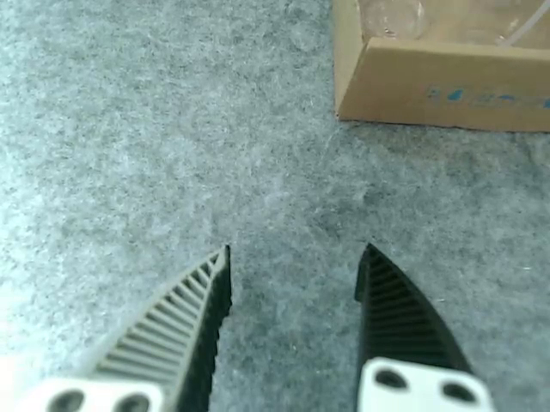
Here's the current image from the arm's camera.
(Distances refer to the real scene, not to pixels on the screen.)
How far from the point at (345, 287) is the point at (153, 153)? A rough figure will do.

approximately 11 centimeters

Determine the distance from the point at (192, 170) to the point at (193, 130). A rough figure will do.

approximately 2 centimeters

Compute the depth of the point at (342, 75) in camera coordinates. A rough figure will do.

approximately 20 centimeters

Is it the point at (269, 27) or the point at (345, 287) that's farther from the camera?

the point at (269, 27)

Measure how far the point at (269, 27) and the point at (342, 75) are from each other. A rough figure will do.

approximately 6 centimeters

